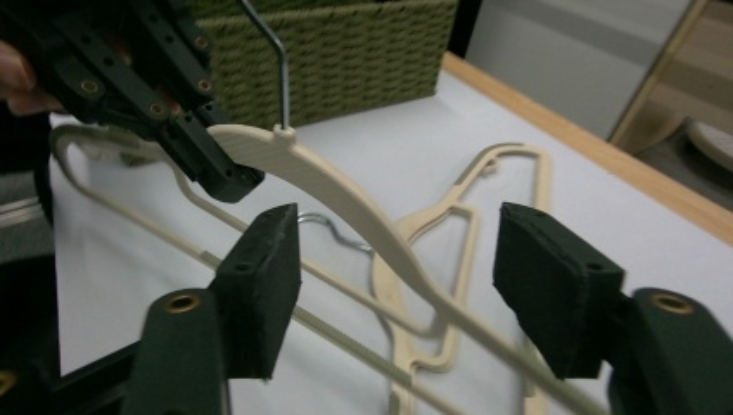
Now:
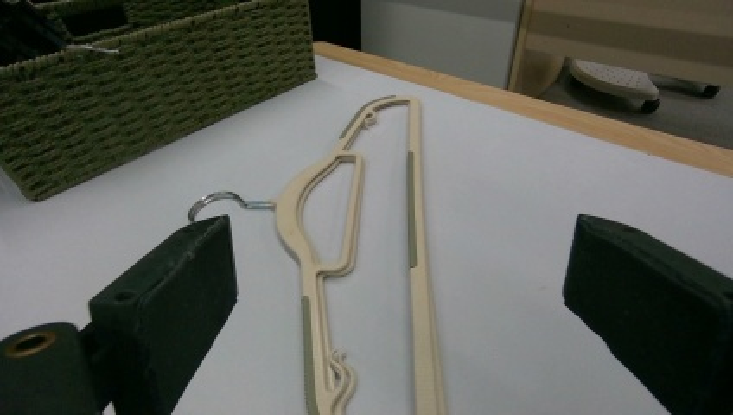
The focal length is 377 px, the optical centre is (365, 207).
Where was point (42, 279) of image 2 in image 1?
[118, 265]
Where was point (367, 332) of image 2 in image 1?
out of view
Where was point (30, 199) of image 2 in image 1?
[126, 163]
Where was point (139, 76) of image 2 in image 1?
[261, 61]
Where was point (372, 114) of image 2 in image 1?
[494, 162]
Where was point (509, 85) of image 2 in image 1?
[614, 134]
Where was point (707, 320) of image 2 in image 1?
on the gripper
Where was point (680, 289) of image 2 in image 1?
on the gripper
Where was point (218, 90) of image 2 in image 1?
[334, 90]
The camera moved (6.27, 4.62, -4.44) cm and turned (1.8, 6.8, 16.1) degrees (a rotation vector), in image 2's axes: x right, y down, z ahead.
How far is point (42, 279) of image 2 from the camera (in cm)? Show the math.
In image 1: (118, 265)
Lens distortion: small
With the camera's turn undone = (118, 265) rotated by (-1.8, -6.8, -16.1) degrees = (78, 362)
Shift in y = 362 - 279 = 83 px
Pixels from centre = 362 - 207 = 155 px
Depth = (focal length · move down - pixels from centre · move ahead) / shift = (377 · 4.62 - 155 · (-4.44)) / 83 = (1741.74 - (-688.2)) / 83 = 2429.94 / 83 = 29.3 cm
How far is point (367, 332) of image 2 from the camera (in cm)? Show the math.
In image 1: out of view, so can't triangulate
Depth ≈ 24.2 cm
